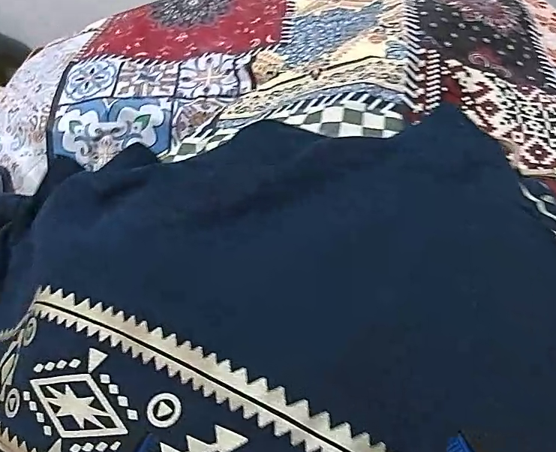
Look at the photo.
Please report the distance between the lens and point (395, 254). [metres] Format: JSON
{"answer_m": 0.162}

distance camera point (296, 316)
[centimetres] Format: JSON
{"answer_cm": 14.9}

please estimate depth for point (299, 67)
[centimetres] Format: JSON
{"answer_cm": 39.1}

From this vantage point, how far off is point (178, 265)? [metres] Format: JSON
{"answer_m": 0.172}

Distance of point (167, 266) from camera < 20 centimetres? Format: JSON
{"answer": true}

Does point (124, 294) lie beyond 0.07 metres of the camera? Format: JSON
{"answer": true}

